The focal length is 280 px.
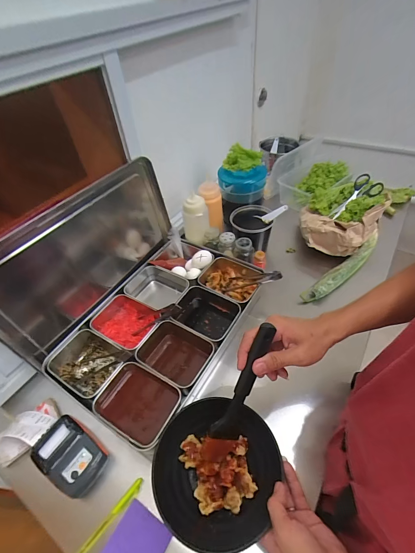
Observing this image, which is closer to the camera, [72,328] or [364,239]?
[72,328]

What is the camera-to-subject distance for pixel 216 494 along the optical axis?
0.413 metres

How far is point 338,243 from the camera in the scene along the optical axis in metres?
0.693

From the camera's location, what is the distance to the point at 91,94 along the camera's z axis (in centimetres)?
54.6

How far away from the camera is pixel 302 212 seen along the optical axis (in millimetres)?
809

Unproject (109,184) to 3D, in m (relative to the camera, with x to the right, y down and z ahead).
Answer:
(-0.194, -0.182, 0.556)

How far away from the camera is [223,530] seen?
0.375m

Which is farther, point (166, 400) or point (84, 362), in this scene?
point (84, 362)

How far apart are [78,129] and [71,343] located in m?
0.495

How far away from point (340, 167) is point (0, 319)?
3.276ft

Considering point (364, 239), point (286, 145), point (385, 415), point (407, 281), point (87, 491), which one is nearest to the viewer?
point (385, 415)

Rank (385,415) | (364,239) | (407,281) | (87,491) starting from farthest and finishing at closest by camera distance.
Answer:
(364,239) > (87,491) > (407,281) > (385,415)

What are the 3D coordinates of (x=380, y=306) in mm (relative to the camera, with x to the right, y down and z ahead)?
(241, 42, 392)

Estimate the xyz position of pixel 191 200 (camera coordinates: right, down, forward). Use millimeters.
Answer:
(-39, -182, 674)

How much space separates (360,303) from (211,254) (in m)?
0.378

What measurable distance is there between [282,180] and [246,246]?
0.394 metres

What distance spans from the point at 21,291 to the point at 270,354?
805 mm

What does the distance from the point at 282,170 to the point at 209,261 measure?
0.433 m

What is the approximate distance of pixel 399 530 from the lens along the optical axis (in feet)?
0.771

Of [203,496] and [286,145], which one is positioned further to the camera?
[286,145]

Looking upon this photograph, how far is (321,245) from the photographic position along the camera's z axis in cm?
72.7

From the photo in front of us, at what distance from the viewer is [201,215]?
2.283 feet

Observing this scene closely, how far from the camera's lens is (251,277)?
0.658 metres
